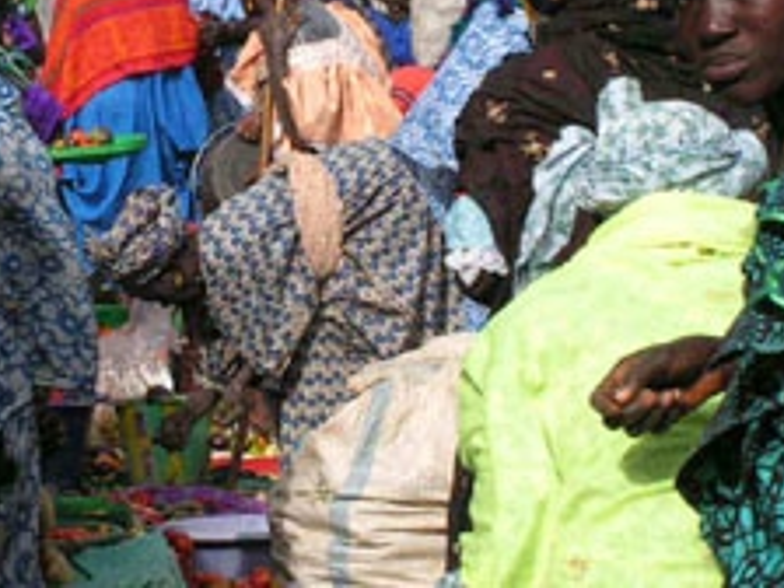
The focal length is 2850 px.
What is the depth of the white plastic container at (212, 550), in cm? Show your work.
Edges: (165, 533), (268, 524)
Real size ≈ 27.5 cm
Size in pixels = sqrt((268 - 165)^2 + (533 - 524)^2) = 103 px
Depth = focal length * real size / size in pixels = 2850 * 27.5 / 103 = 760.9 cm
